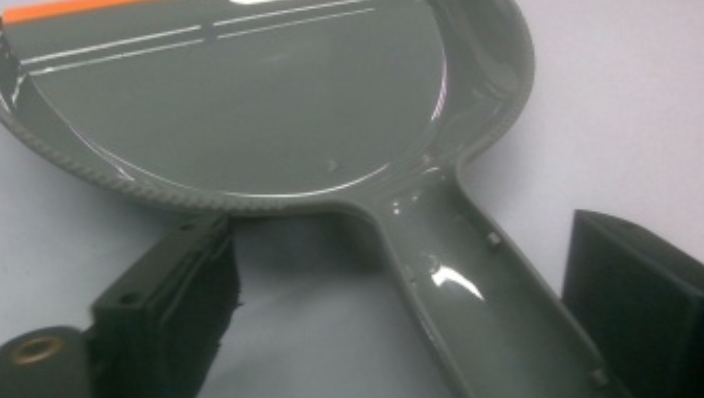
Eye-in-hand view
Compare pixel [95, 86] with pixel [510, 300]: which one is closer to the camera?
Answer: Pixel [510, 300]
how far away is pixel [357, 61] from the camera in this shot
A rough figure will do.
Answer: About 18 centimeters
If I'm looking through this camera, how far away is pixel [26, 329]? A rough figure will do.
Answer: About 11 centimeters
